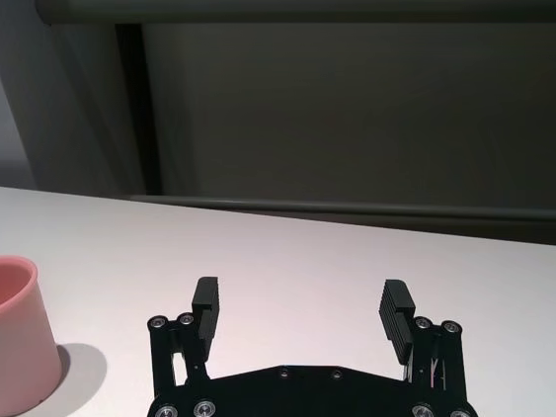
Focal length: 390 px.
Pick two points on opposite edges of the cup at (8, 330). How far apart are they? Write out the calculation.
True size ≈ 9.9 cm
Edges: (8, 256), (8, 416)
Size in pixels = 416 − 256 = 160 px
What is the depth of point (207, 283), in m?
0.164
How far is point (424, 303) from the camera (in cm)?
33.3
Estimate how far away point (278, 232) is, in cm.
43.7
